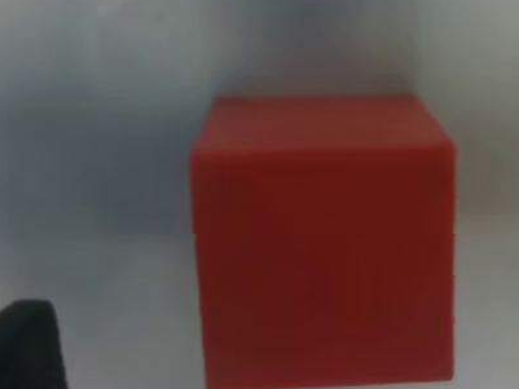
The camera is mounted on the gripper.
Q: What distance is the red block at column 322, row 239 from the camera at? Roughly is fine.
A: The camera is 13 centimetres from the red block at column 322, row 239.
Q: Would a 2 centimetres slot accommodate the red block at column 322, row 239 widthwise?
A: No
